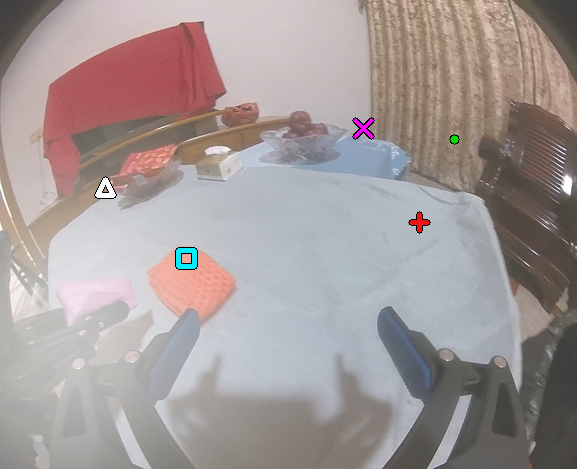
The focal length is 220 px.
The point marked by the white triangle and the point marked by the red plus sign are 144.0 cm apart.
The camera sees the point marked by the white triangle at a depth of 92.3 cm.
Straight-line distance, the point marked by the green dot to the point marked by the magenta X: 103.1 cm.
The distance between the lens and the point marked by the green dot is 136.5 cm.
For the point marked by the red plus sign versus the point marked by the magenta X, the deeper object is the point marked by the magenta X.
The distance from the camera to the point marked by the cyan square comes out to 23.6 cm.
